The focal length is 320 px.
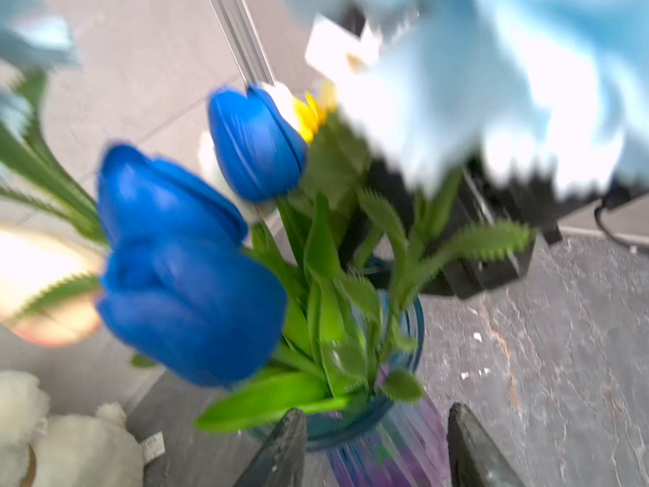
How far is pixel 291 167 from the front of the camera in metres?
0.12

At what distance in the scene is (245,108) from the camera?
0.12 meters

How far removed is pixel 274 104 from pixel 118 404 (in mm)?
440

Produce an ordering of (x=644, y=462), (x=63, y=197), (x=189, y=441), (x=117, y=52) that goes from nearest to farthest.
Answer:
(x=63, y=197), (x=644, y=462), (x=189, y=441), (x=117, y=52)

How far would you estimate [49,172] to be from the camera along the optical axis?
10.9 centimetres

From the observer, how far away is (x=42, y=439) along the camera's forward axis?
1.057 feet

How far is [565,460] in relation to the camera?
25.0 centimetres

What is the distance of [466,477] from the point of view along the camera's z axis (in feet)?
0.24

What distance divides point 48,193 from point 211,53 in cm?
49.2

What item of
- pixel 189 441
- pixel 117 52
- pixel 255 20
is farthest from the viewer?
pixel 255 20

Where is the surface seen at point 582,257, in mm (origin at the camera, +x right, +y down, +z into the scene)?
(336, 17, 368)

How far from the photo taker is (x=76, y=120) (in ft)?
1.36

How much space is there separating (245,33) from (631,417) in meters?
0.67

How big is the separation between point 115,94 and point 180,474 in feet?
1.38

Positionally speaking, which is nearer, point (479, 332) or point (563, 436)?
point (563, 436)

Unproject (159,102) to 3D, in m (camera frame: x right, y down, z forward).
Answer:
(-0.218, -0.180, 0.480)

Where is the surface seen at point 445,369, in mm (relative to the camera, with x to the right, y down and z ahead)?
(137, 132, 340)

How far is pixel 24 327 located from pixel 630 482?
395 millimetres

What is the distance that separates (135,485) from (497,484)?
43.0 cm

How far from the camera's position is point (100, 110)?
430 millimetres

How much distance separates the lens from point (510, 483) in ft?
0.20

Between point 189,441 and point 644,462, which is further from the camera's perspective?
point 189,441

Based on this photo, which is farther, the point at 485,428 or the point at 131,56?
the point at 131,56
